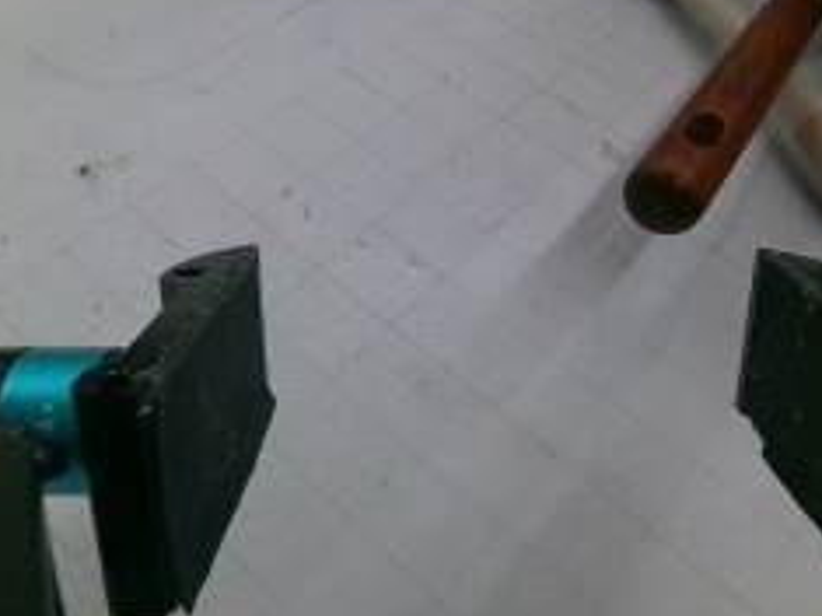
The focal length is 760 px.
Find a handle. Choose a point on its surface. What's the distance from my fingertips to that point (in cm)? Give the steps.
Where the fingertips would meet: pixel (494, 312), depth ≈ 11.4 cm
Handle: pixel (680, 173), depth ≈ 16.8 cm
Forward = object depth - fingertip depth = 16.8 - 11.4 = 5.4 cm
Right of the fingertips ≈ 4.6 cm
Down from the fingertips ≈ -2.7 cm
Distance = √(forward² + right² + down²) = √(5.4² + 4.6² + (-2.7)²) = 7.6 cm
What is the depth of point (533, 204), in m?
0.208
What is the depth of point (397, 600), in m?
0.142
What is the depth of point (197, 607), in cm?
13.8
